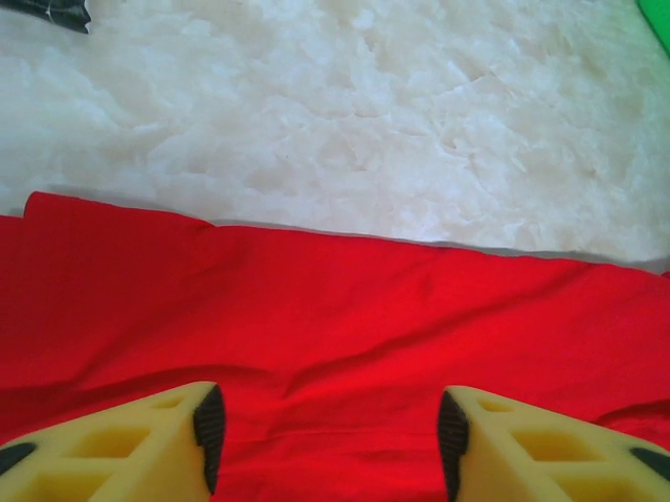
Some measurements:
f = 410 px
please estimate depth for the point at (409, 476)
Approx. 23.3 centimetres
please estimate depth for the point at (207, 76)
Approx. 26.9 centimetres
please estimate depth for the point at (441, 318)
Approx. 26.8 centimetres
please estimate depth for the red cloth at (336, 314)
Approx. 24.6 centimetres
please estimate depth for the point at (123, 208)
Approx. 21.9 centimetres
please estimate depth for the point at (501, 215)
Approx. 32.2 centimetres
